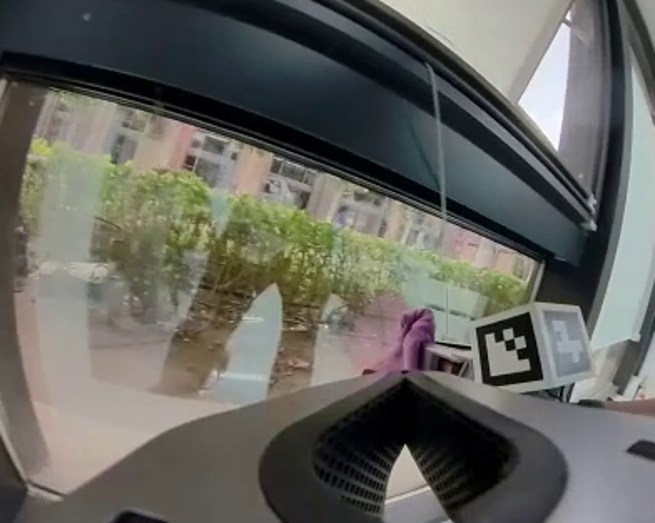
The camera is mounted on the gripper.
A straight line from the cloth @ (x=413, y=338) to the spot at pixel (x=313, y=96) would be 267 millimeters long.
When the spot at pixel (x=401, y=380) and the spot at pixel (x=528, y=238) are compared by camera distance, the farther is the spot at pixel (x=528, y=238).
From the viewpoint of this photo, the cloth @ (x=413, y=338) is 283 millimeters away.
Of the spot at pixel (x=313, y=96) and the spot at pixel (x=518, y=228), the one sitting further away is the spot at pixel (x=518, y=228).
